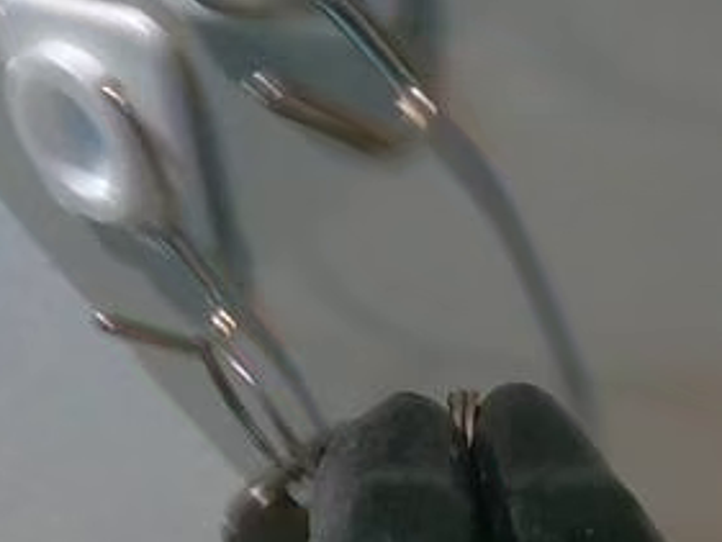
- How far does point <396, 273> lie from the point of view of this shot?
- 14.9 cm
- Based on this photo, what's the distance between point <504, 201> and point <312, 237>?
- 4.0 cm
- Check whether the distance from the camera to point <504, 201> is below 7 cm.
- Nope
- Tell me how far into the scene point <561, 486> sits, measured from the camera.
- 7.4 cm
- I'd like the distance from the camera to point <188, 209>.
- 17.9 cm
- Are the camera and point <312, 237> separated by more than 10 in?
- Nope
